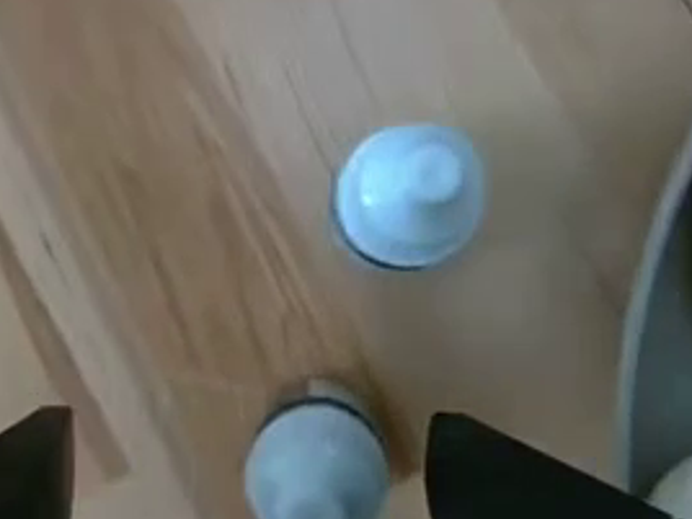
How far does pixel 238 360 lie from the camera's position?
0.135 metres

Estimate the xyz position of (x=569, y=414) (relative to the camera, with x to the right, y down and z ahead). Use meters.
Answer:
(0.034, 0.024, 0.137)

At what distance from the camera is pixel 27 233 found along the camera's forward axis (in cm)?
13.5

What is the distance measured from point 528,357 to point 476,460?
1.70 inches

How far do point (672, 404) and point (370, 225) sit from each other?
0.183 feet

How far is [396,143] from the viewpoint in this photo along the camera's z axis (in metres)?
0.098

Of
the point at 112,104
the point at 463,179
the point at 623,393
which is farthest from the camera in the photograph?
the point at 112,104

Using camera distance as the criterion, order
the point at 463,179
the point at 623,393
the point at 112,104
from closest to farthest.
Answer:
the point at 463,179
the point at 623,393
the point at 112,104

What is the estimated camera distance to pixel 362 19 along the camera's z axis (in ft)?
0.455

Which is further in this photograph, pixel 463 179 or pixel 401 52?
pixel 401 52

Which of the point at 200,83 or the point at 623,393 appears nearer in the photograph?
the point at 623,393

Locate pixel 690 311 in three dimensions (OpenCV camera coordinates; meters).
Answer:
(0.046, 0.007, 0.125)

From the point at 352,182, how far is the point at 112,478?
0.068 metres

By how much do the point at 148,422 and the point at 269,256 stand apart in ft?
0.111

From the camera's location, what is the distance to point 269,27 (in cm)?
13.8

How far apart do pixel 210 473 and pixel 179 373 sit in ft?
0.057

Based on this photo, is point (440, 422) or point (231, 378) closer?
point (440, 422)

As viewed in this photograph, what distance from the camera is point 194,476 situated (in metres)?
0.134

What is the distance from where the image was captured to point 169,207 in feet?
0.446

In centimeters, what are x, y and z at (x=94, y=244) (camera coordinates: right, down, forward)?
(-4.2, -0.3, 13.5)

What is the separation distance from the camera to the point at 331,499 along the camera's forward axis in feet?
0.306

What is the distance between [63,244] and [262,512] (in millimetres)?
62

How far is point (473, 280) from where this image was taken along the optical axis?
0.450 ft
